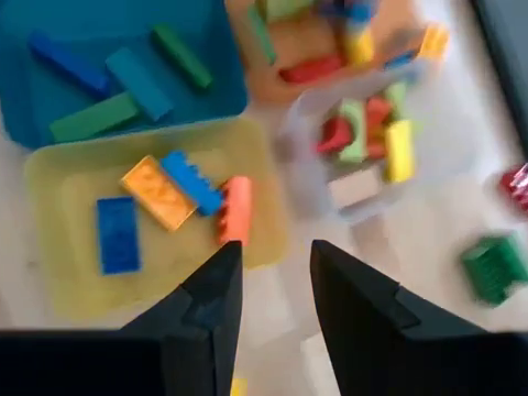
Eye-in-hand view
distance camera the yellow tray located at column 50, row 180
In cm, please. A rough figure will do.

Depth: 32 cm.

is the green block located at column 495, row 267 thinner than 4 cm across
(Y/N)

N

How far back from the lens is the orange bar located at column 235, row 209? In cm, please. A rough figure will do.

Roughly 33 cm.

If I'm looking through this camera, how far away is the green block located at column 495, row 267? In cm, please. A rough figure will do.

Roughly 41 cm.

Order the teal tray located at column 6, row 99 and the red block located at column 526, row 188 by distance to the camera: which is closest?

the teal tray

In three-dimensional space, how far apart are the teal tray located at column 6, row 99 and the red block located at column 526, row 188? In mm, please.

About 578 mm, straight-line.

